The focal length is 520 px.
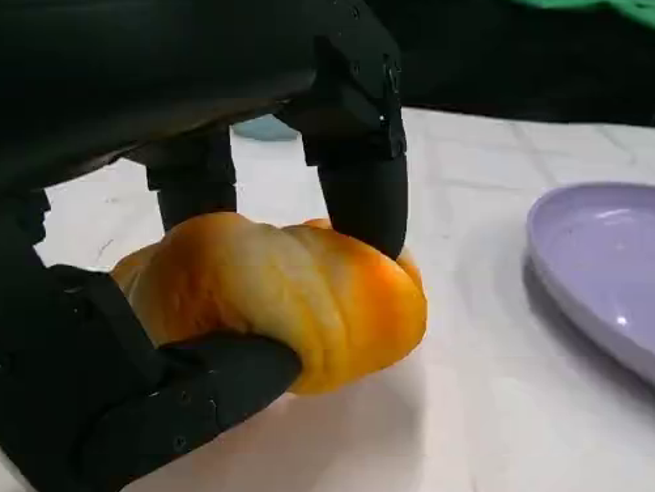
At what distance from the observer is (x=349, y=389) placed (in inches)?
7.80

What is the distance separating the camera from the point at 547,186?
1.257 feet

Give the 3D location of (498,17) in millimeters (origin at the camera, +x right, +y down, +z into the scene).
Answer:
(241, -323, 710)

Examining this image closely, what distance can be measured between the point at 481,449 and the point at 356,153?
11.4cm

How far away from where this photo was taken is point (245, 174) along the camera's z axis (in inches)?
13.86

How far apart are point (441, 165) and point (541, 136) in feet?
0.49

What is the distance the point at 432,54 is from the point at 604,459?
669 mm

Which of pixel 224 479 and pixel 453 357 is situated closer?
pixel 224 479

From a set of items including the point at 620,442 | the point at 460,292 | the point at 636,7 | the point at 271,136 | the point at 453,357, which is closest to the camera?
the point at 620,442

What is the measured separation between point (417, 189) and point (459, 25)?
1.556ft

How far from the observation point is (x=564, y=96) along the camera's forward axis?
0.74 meters

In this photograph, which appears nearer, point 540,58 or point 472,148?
point 472,148

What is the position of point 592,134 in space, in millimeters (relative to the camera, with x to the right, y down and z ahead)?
(265, -112, 508)

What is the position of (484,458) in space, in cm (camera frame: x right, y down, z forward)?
(5.3, 7.2, 17.7)

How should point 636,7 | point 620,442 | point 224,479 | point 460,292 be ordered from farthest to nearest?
point 636,7 → point 460,292 → point 620,442 → point 224,479

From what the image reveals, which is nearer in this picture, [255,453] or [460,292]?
[255,453]

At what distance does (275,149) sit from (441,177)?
0.13 m

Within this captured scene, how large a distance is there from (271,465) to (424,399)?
0.06 meters

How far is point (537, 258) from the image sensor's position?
0.24 metres

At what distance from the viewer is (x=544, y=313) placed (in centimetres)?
24.9

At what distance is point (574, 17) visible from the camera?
2.284ft

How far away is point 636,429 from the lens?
0.19 metres

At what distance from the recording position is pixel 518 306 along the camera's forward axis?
252 mm
